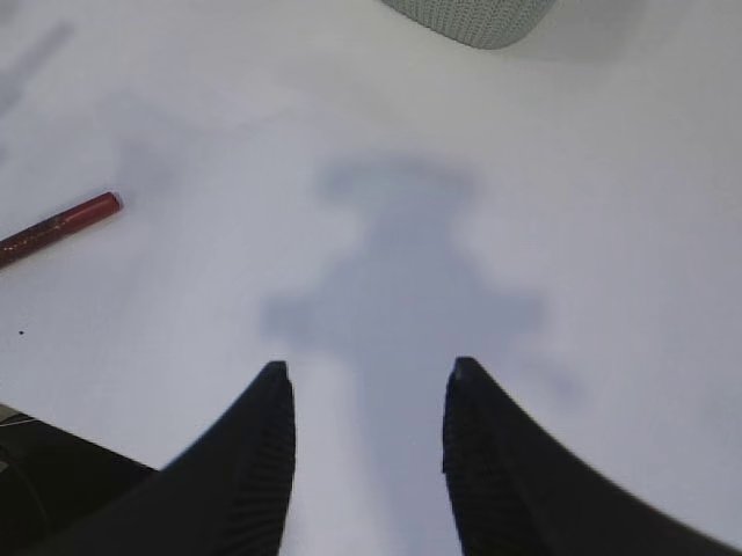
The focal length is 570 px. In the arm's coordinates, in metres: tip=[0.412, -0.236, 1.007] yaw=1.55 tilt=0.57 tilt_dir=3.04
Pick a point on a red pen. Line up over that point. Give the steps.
Red pen: at (67, 222)
Going straight down, the gripper lands at: (339, 353)
Gap right in the picture ≈ -0.163 m
Gap up in the picture ≈ 0.079 m
Picture right, in the arm's axes = (cos(yaw), sin(yaw)) = (cos(1.55), sin(1.55)) = (0.021, 1.000)
Picture up, in the arm's axes = (-sin(yaw), cos(yaw)) = (-1.000, 0.021)
Move = gap right × picture right + gap up × picture up = -0.163 × (0.021, 1.000) + 0.079 × (-1.000, 0.021) = (-0.082, -0.161) m
New position = tip + move = (0.412, -0.236) + (-0.082, -0.161) = (0.330, -0.397) m
Length of the move = √((-0.082)² + (-0.161)²) = 0.181 m
Lined up already (within 0.02 m)? 0.181 ≥ 0.02, so no
